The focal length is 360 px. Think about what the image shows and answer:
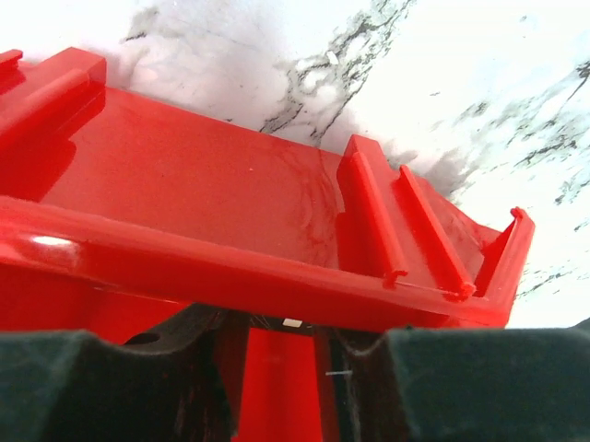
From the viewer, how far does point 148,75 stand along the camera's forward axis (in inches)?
4.69

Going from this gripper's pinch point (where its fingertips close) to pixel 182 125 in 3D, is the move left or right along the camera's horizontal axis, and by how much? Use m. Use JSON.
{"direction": "left", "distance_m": 0.031}

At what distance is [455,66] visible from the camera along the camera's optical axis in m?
0.122

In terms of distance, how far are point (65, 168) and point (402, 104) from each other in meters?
0.107

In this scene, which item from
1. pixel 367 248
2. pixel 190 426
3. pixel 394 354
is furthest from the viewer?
pixel 367 248

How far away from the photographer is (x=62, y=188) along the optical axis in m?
0.080

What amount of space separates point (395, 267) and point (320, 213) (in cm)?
3.5

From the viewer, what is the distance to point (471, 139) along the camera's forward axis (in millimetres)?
138

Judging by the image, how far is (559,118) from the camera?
0.134m

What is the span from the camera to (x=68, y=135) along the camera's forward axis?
0.093 metres

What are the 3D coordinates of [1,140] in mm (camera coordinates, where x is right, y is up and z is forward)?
(-63, 18, 76)

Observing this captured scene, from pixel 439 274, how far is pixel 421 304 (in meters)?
0.011

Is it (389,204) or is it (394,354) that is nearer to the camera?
(394,354)

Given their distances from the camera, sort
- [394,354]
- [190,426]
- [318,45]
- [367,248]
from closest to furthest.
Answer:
[394,354] < [190,426] < [367,248] < [318,45]

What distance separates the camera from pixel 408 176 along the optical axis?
0.111 metres

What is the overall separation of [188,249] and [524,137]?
0.135 meters

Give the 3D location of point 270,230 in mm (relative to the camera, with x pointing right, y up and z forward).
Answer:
(-7, -2, 94)

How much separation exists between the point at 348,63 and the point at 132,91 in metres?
0.074

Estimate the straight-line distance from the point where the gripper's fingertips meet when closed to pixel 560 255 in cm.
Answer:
13.7

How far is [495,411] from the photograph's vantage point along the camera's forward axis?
0.029m

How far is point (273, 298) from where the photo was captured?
0.239ft

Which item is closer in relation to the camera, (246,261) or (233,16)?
(246,261)

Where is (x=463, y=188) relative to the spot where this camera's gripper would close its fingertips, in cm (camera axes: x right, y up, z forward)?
(7.5, 3.4, 0.1)

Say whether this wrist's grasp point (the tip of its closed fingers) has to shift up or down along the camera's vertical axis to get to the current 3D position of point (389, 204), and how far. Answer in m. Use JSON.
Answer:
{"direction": "up", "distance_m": 0.025}

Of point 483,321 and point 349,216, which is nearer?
point 483,321

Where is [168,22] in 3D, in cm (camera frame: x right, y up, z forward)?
(-4.0, 6.2, 11.1)

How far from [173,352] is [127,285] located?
0.059ft
